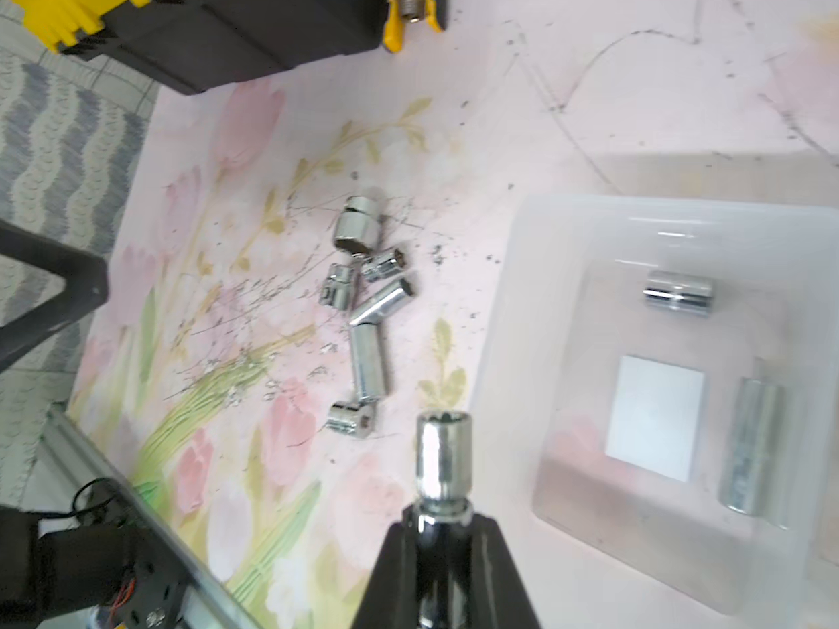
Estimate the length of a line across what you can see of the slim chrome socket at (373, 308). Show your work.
Physical size ~ 4.9 cm
Endpoints: (353, 324), (410, 283)
Size in pixels = sqrt((410 - 353)**2 + (324 - 283)**2) = 70 px
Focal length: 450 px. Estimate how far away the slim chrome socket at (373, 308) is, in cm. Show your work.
Distance from the camera = focal length * physical size / size in pixels = 450 * 4.9 / 70 = 31.5 cm
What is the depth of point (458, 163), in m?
0.306
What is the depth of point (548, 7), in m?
0.288
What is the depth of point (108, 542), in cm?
40.1
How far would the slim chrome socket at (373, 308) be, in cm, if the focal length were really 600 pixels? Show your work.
Distance from the camera = focal length * physical size / size in pixels = 600 * 4.9 / 70 = 42.0 cm
